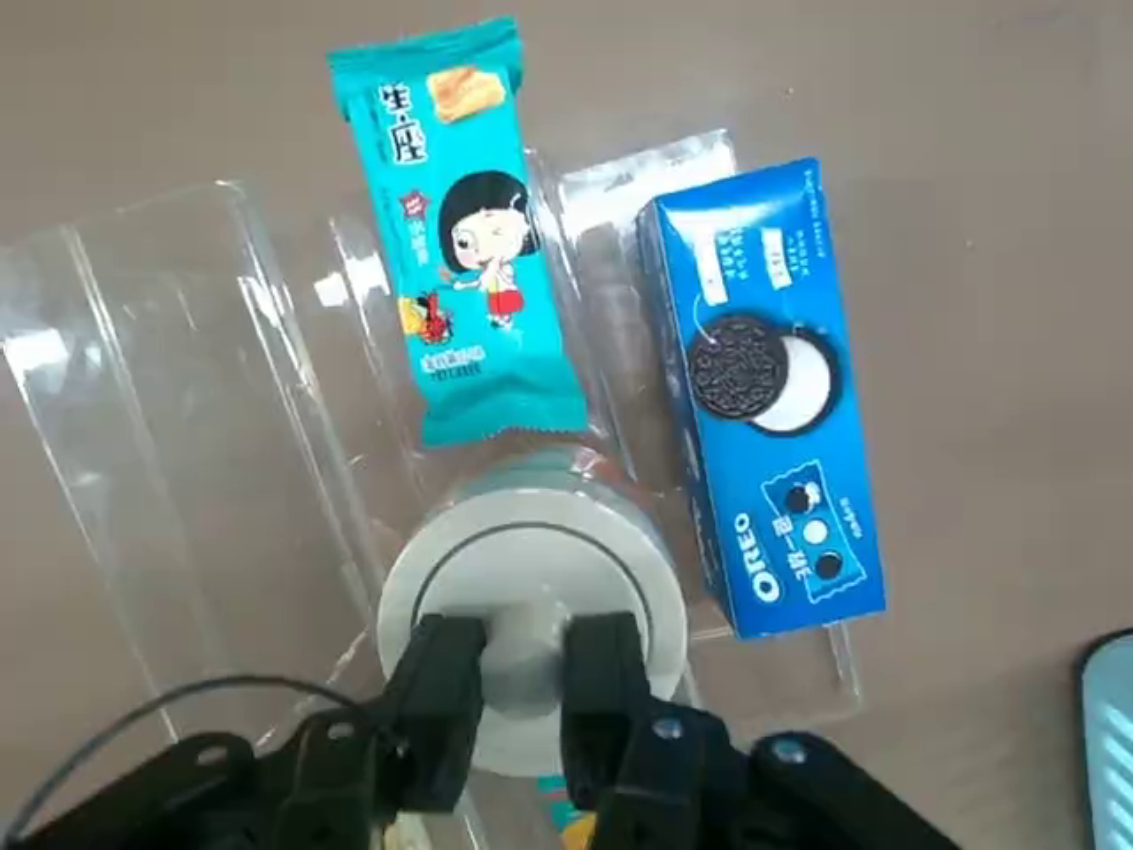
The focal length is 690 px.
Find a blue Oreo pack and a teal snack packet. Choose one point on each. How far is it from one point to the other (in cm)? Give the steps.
Blue Oreo pack: pixel (737, 248), depth ≈ 24.6 cm
Teal snack packet: pixel (427, 105), depth ≈ 19.7 cm
Difference in the image plane ≈ 10.5 cm
Depth difference = 24.6 − 19.7 = 4.9 cm
Distance = √(difference in the image plane² + depth difference²) = √(10.5² + 4.9²) = 11.6 cm
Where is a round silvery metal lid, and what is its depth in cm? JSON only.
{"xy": [524, 558], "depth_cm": 16.2}
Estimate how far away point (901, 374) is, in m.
0.342
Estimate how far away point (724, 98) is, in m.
0.318
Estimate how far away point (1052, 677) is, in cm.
37.3
